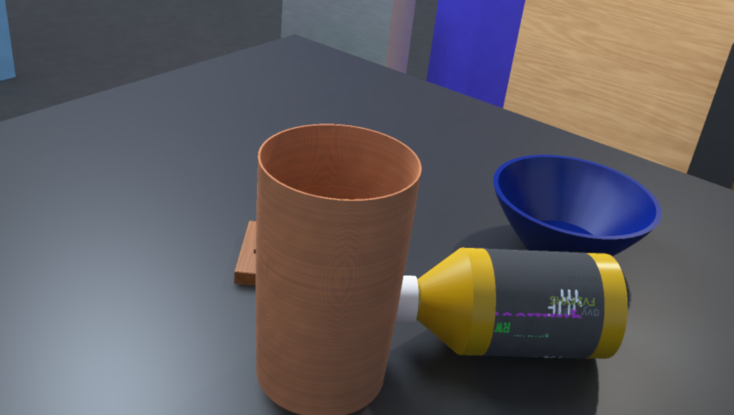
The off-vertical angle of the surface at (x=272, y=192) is 0 degrees.
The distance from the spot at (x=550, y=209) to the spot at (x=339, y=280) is 0.324 m.
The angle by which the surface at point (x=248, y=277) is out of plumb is 1 degree.
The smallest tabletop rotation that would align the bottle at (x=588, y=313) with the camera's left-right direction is 4 degrees.
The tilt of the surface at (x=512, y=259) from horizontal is 0 degrees.
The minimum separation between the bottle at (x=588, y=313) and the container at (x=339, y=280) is 0.007 m.
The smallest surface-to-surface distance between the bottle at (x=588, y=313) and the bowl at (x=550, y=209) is 0.028 m.
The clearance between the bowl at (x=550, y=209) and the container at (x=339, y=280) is 0.149 m.
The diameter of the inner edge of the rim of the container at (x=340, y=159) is 0.084 m.
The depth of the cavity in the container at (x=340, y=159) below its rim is 0.143 m.
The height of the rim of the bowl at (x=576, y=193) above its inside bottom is 0.046 m.
